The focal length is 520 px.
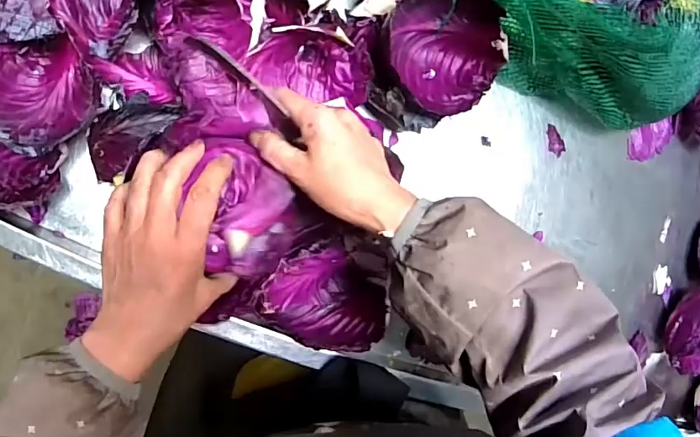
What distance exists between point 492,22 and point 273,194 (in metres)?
0.263

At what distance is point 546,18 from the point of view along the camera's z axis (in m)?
0.414

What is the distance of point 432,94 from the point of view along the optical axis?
47.3cm

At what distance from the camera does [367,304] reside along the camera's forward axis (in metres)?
0.472

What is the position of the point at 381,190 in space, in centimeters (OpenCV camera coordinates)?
(2.1, -1.8, 34.1)

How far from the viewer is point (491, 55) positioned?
18.31 inches

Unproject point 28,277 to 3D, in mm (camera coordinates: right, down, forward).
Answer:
(-801, 177, 1130)

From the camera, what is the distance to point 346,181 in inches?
13.44

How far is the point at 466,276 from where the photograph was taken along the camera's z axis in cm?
30.4

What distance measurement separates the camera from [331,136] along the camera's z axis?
349mm

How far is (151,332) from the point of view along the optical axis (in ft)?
1.027

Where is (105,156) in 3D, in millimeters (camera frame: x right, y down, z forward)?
(-206, -51, 400)

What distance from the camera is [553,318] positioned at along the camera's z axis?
302 millimetres
